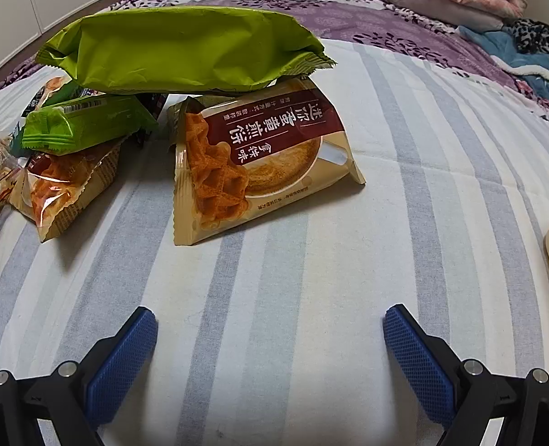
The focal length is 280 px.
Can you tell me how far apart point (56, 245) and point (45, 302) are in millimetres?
36

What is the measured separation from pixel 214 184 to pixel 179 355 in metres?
0.076

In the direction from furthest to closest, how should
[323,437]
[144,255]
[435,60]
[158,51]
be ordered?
[435,60], [144,255], [158,51], [323,437]

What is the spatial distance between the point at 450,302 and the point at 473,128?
18.7 centimetres

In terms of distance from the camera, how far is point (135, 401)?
0.276ft

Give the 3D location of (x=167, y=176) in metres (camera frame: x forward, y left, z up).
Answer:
(0.156, 0.063, 0.028)

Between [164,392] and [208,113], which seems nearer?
[164,392]

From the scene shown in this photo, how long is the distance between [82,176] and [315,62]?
0.464 ft

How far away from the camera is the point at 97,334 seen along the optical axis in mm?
101

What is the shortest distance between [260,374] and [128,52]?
149mm

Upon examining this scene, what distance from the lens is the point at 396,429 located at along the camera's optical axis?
80 mm

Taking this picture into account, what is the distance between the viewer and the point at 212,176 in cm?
12.4

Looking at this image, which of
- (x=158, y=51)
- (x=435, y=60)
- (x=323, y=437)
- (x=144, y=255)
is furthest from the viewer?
(x=435, y=60)

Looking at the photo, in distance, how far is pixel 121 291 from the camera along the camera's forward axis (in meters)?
0.114

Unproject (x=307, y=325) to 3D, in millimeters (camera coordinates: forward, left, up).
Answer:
(107, -13, -41)

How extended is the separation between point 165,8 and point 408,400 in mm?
197

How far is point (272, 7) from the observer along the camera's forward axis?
66.4 cm

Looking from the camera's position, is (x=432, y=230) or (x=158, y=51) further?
(x=432, y=230)

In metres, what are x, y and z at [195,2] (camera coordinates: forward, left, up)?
(0.743, 0.278, 0.799)

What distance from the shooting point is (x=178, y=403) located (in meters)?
0.086

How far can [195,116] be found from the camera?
0.119 metres

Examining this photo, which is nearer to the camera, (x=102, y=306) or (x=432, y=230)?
(x=102, y=306)

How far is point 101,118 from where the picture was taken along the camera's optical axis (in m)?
0.121
